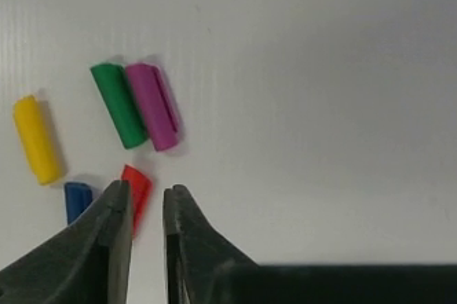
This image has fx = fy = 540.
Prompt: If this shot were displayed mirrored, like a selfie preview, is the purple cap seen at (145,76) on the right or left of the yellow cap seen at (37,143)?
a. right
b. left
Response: b

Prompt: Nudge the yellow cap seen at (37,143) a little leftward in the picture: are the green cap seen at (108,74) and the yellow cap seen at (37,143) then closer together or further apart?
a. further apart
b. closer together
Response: a

